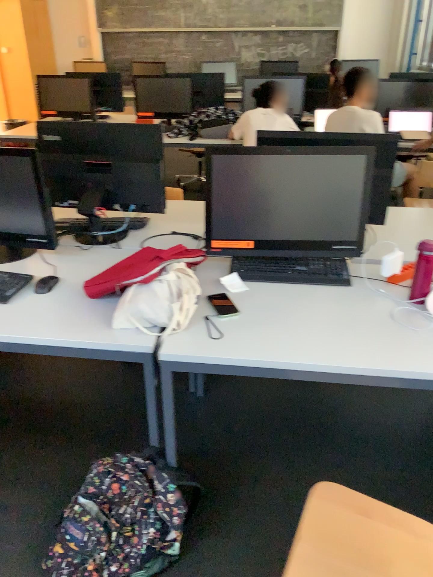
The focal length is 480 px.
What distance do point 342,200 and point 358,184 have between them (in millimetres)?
95

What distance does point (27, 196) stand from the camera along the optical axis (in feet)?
5.91

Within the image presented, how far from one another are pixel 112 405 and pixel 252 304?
0.99 metres

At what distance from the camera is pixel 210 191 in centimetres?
171

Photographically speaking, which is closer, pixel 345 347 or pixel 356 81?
pixel 345 347

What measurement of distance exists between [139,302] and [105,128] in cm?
97

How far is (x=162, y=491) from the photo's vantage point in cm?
157

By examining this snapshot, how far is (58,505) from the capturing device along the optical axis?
5.78ft

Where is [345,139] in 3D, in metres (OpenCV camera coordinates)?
(0.49, -0.54, 1.83)

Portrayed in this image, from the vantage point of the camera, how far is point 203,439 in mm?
2059

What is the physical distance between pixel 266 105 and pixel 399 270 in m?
2.37

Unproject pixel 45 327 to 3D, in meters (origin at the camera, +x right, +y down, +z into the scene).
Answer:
(-0.54, 0.14, 1.51)

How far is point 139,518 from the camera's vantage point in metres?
1.56

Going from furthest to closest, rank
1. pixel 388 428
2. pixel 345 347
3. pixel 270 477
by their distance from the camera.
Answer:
pixel 388 428 > pixel 270 477 > pixel 345 347

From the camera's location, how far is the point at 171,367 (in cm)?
141

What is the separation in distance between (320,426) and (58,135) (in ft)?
5.68

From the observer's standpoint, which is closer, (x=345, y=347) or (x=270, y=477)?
(x=345, y=347)

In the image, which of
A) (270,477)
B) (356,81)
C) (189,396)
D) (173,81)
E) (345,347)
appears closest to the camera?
(345,347)

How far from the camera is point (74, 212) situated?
86.4 inches

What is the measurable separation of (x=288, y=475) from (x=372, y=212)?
120 cm

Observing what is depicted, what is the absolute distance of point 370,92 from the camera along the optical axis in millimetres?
3738

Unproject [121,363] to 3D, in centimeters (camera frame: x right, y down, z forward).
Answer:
(-45, 39, 231)

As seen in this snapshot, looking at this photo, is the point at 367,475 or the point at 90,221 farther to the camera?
the point at 90,221
